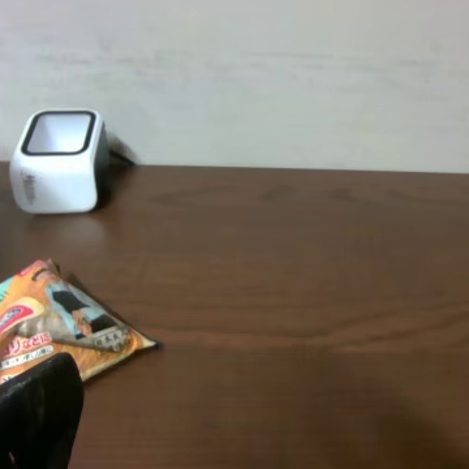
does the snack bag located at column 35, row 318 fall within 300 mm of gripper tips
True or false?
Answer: true
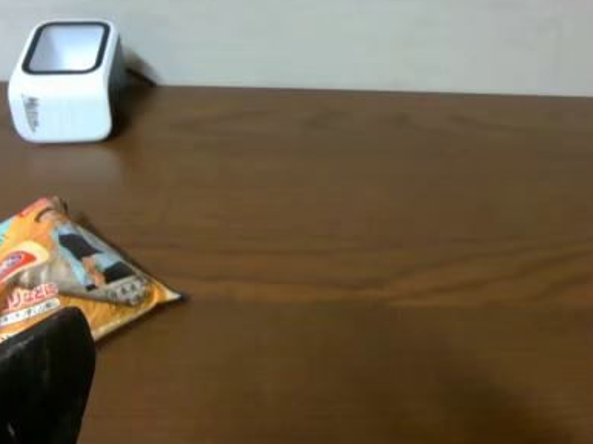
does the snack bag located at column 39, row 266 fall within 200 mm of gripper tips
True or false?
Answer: false
